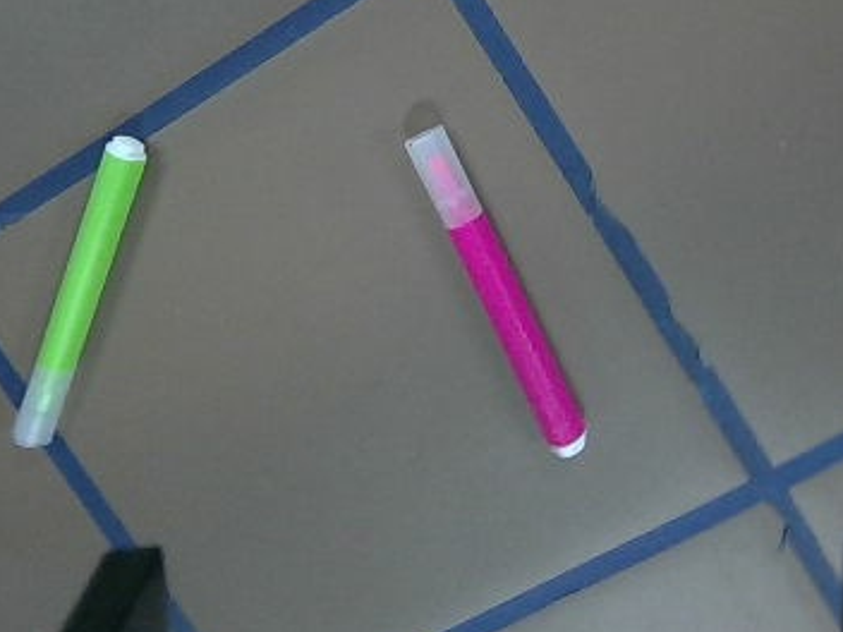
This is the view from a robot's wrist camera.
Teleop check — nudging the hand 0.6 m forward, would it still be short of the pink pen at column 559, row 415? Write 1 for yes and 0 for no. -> 0
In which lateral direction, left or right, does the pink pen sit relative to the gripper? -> Right.
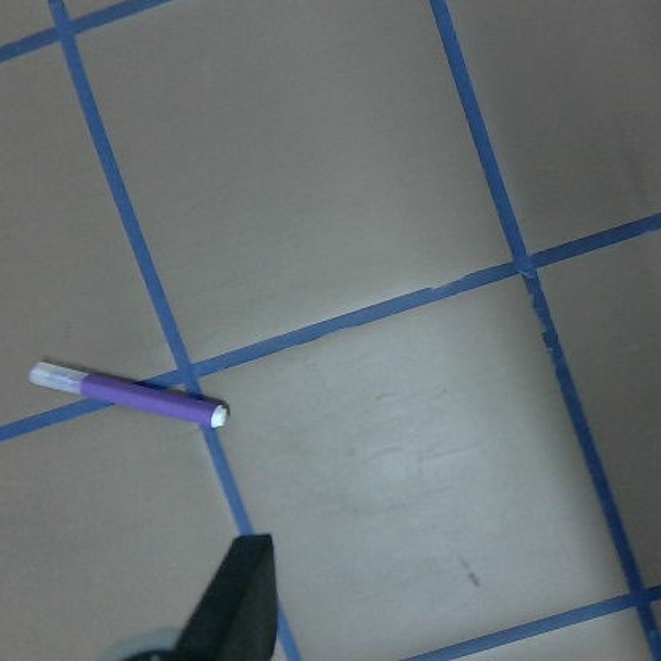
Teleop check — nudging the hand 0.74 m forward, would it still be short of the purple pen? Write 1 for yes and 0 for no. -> 0
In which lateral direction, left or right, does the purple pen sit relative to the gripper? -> Left.
